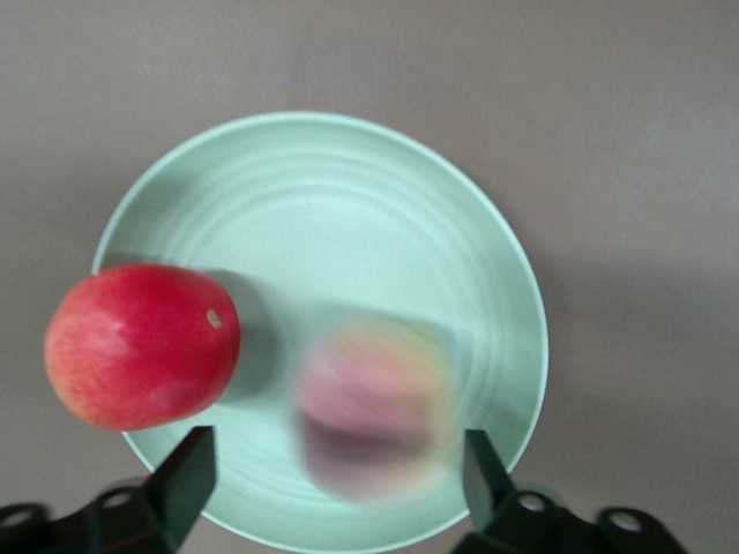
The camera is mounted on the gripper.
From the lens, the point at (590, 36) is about 19.3cm away.
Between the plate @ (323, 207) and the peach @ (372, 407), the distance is 10.3cm.
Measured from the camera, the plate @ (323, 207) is 21.8cm away.
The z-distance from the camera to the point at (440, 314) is 22.2cm.
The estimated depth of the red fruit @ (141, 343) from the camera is 16.8cm.
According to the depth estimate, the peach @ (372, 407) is 22.5cm from the camera.
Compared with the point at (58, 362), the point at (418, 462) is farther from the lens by 6.2cm.
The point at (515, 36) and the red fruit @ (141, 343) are 20.2cm apart.
